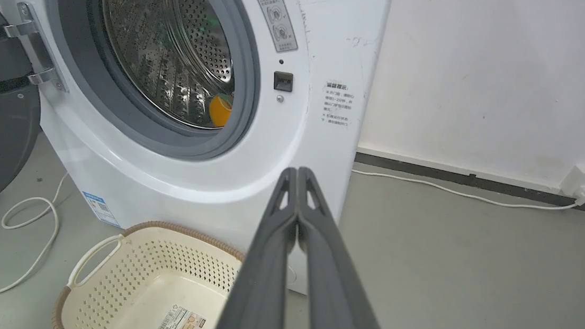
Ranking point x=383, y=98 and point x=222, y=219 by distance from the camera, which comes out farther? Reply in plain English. As for point x=383, y=98 and point x=222, y=219, the farther away is point x=383, y=98.
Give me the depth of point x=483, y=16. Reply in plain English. The range from the camera to point x=483, y=16 is 23.5 in.
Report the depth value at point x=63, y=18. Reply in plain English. From the viewpoint of this photo, point x=63, y=18 is 13.9 in away.
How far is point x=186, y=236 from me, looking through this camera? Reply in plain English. The distance between the lens and point x=186, y=236 is 20.6 in.
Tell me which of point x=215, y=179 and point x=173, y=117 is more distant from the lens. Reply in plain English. Comparing point x=173, y=117 and point x=215, y=179, the more distant object is point x=173, y=117.
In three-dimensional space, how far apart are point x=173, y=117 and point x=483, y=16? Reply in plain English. A string stretched from point x=173, y=117 to point x=483, y=16 would measure 29.4 in.
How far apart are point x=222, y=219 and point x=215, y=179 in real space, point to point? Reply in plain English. distance from point x=222, y=219 to point x=215, y=179 is roughly 3.2 in
